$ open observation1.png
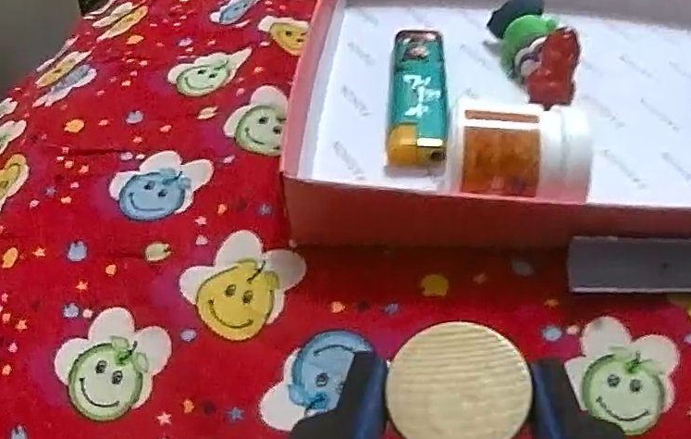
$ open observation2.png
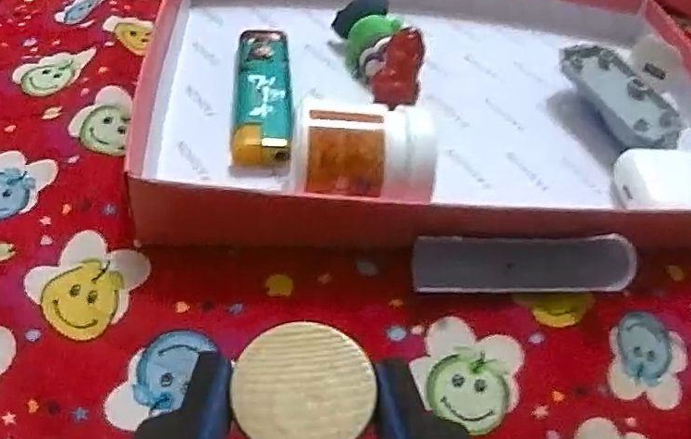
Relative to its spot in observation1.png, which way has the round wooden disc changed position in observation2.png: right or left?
left

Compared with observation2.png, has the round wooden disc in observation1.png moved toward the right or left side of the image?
right

